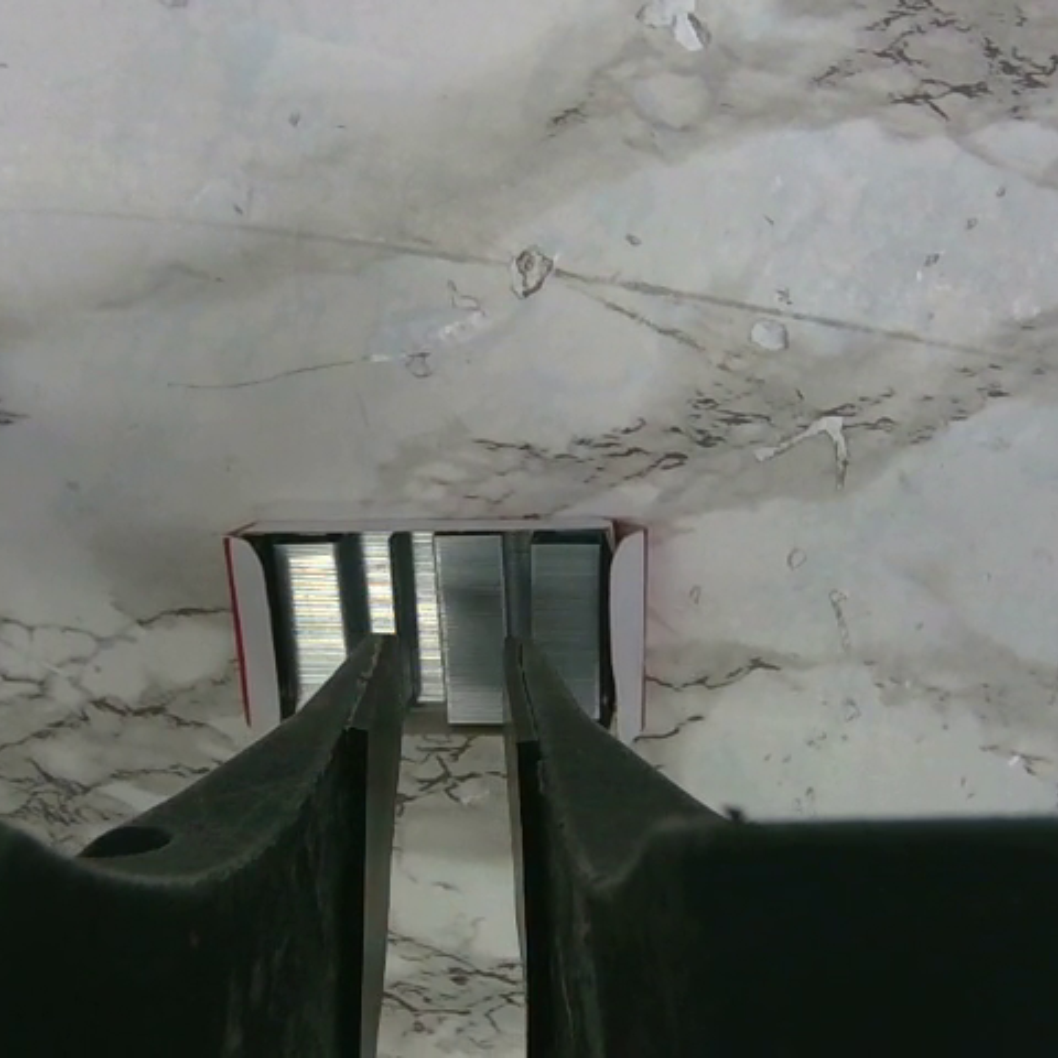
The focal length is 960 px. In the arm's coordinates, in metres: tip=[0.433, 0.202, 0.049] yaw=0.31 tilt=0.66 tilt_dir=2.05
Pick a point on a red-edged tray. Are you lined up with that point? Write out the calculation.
Red-edged tray: at (252, 629)
Going straight down, the gripper lands at: (480, 610)
Offset right in the picture ≈ -0.044 m
Offset up in the picture ≈ -0.006 m
Picture right, in the arm's axes = (cos(yaw), sin(yaw)) = (cos(0.31), sin(0.31)) = (0.952, 0.305)
Picture up, in the arm's axes = (-sin(yaw), cos(yaw)) = (-0.305, 0.952)
Move = offset right × picture right + offset up × picture up = -0.044 × (0.952, 0.305) + (-0.006) × (-0.305, 0.952) = (-0.040, -0.019) m
Target = tip + move = (0.433, 0.202) + (-0.040, -0.019) = (0.393, 0.183) m
Length of the move = √((-0.040)² + (-0.019)²) = 0.044 m
Lined up (within 0.02 m)? 0.044 ≥ 0.02, so no
